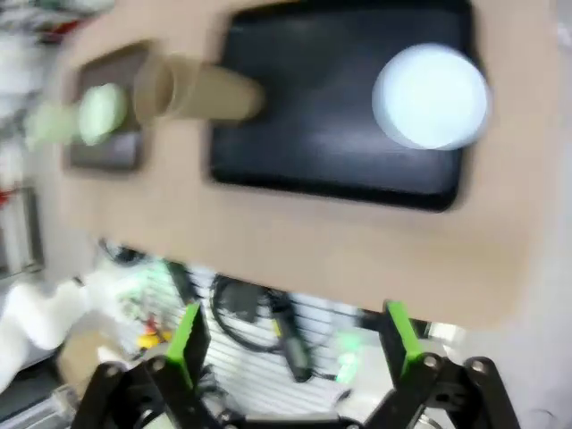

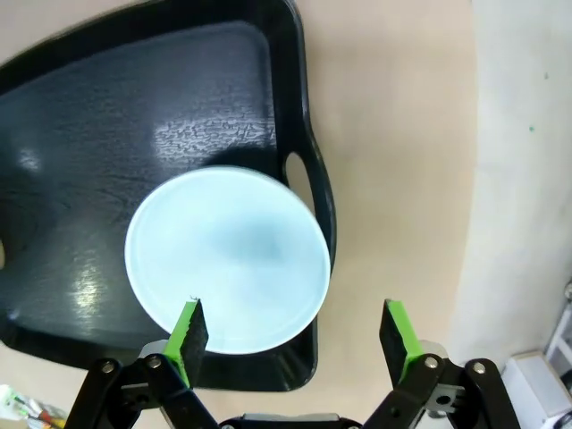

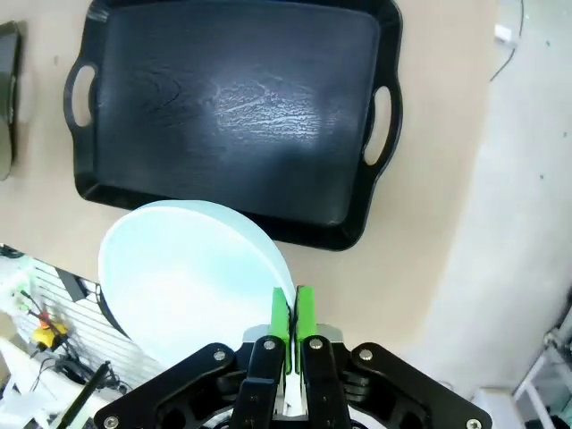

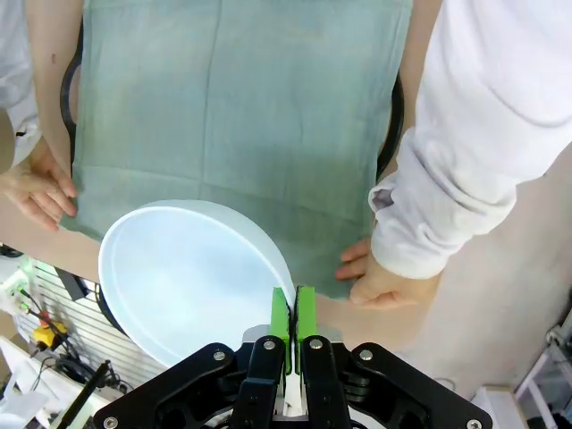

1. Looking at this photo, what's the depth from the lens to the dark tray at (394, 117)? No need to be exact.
30 cm
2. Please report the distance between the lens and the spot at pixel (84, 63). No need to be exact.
33 cm
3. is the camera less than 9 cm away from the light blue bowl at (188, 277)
no
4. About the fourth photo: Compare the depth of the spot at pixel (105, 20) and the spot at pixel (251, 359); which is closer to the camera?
the spot at pixel (251, 359)
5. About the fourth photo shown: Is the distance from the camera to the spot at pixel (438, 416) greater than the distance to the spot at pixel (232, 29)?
no
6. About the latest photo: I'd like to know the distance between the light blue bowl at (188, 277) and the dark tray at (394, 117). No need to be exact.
24 cm
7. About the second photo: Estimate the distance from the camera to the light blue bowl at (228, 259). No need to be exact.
17 cm
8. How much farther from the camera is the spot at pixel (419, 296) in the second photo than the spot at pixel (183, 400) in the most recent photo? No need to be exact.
15 cm
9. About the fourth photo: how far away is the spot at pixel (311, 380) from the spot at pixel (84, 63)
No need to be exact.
45 cm
